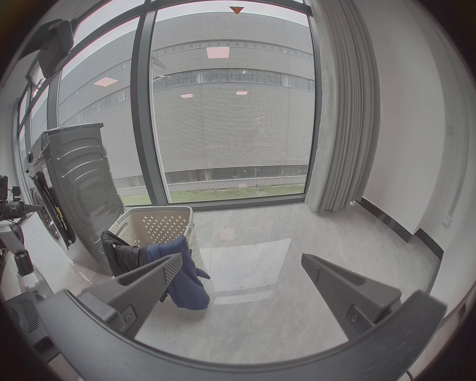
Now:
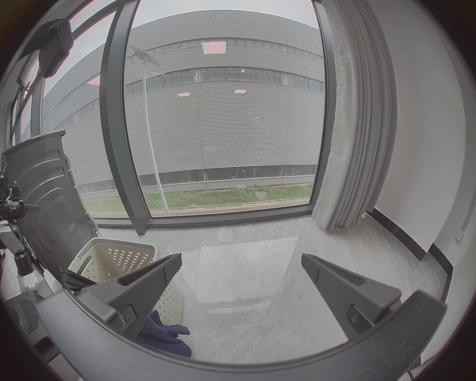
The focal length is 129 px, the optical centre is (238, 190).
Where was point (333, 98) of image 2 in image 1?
[320, 103]
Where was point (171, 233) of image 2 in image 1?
hidden
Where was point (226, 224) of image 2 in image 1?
[233, 207]
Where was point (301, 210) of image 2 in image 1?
[295, 197]
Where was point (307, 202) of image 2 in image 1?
[302, 192]
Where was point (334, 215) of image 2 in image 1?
[322, 200]
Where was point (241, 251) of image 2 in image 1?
[247, 227]
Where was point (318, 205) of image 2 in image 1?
[310, 191]
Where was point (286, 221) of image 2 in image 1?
[283, 206]
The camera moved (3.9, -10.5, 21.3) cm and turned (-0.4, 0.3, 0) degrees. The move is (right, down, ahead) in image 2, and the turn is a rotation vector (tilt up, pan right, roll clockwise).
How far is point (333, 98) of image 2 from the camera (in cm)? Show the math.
In image 1: (320, 103)
Lens distortion: too large to triangulate
Estimated depth ≈ 65.9 cm
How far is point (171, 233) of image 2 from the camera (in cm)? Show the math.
In image 1: hidden, so can't triangulate
Estimated depth ≈ 87.7 cm
